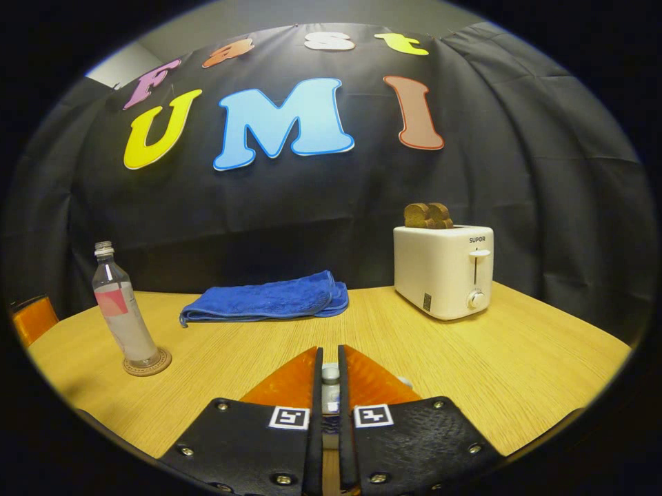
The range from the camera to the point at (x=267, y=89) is 453 millimetres.
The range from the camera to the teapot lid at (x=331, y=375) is 99 millimetres.
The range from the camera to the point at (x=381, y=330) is 320 millimetres.
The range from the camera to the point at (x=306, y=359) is 118 millimetres.
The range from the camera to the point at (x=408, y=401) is 71 millimetres.
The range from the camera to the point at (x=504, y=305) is 311 millimetres.
